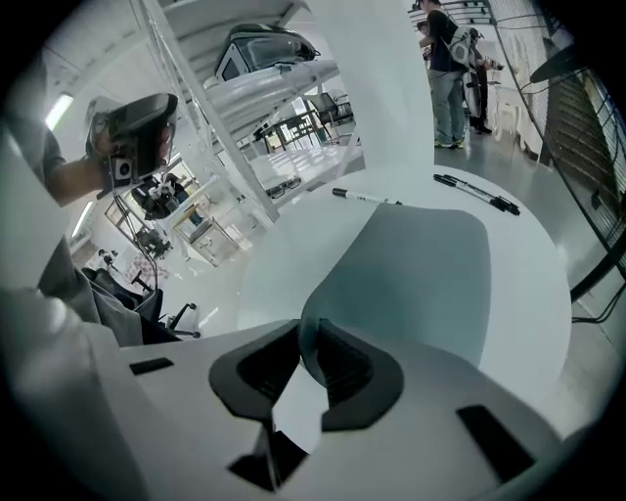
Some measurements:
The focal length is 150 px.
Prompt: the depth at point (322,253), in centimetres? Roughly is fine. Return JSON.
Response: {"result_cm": 20}

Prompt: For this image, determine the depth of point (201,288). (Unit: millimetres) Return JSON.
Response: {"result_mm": 1448}

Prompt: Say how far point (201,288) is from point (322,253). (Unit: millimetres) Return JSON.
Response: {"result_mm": 1878}

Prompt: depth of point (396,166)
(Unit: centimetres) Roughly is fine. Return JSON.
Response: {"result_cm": 29}

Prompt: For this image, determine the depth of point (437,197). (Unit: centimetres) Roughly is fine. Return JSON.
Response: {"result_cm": 19}

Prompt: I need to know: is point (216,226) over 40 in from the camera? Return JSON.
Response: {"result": true}

